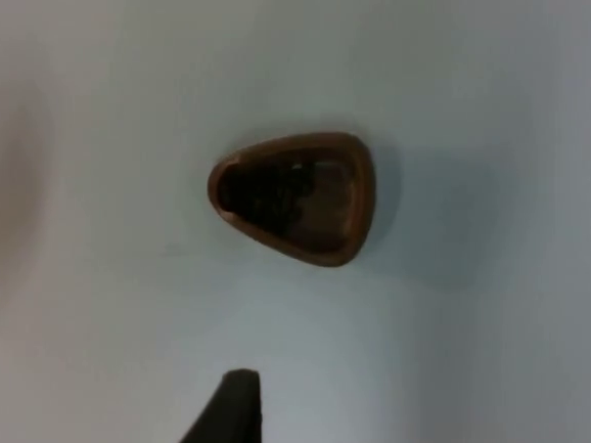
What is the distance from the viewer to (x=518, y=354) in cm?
36.4

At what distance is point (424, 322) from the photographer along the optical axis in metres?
0.368

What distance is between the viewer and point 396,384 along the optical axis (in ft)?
1.205

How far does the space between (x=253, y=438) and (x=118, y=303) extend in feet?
0.964

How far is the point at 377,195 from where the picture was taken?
37.2cm

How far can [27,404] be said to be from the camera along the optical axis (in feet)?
1.240

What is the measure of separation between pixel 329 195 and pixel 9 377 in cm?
22.4

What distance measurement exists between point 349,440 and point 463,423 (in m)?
0.068

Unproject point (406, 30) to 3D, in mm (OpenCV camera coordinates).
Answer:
(65, -113, 376)

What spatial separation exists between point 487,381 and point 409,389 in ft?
0.148

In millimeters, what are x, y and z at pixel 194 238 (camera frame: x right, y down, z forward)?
(-61, 11, 377)

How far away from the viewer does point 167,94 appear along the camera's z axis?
382 millimetres

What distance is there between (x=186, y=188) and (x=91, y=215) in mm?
61

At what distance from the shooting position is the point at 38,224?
38.2cm

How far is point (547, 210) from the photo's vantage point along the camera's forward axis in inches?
14.45

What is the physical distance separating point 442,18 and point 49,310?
293mm

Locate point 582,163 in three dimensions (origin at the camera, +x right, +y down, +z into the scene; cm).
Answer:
(16.5, -3.3, 36.7)

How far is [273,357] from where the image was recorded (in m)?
0.371
